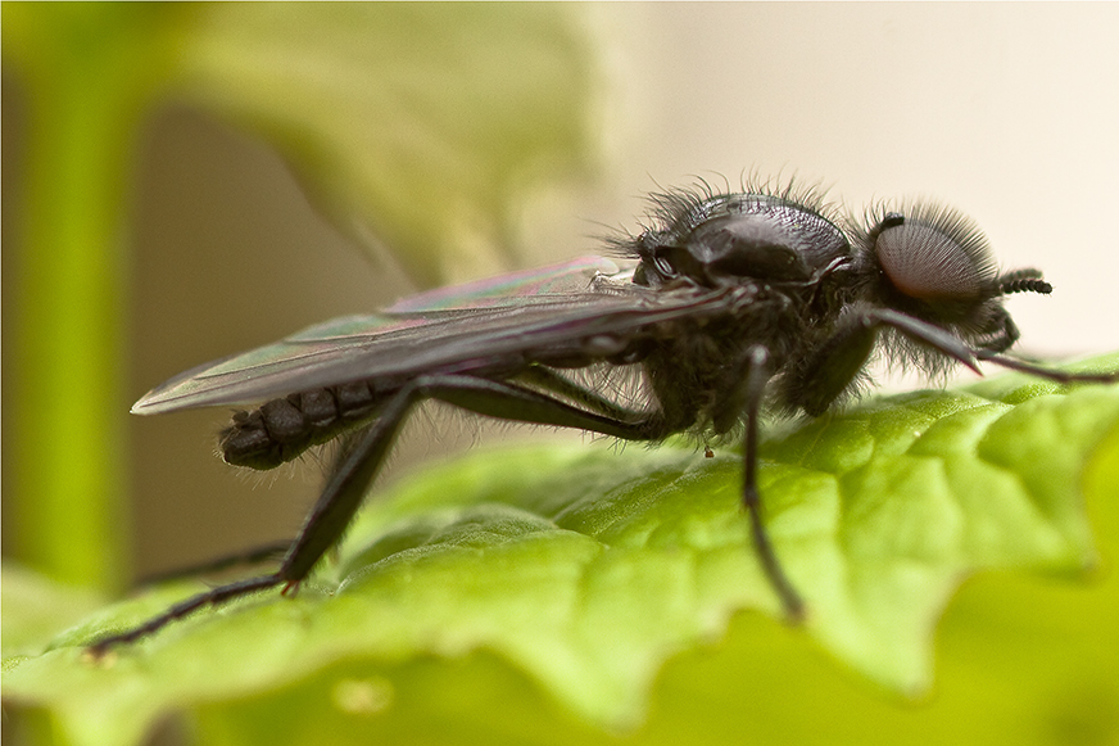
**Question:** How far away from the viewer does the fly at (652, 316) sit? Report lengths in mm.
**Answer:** 20 millimeters

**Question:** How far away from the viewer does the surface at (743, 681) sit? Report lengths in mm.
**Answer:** 20 millimeters

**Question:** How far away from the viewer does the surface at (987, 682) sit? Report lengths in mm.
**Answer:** 20 millimeters

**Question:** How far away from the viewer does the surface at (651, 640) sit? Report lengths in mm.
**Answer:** 16 millimeters

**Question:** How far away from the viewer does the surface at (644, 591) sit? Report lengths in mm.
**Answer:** 17 millimeters

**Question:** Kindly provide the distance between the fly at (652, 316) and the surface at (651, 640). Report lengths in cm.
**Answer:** 0.5 centimeters

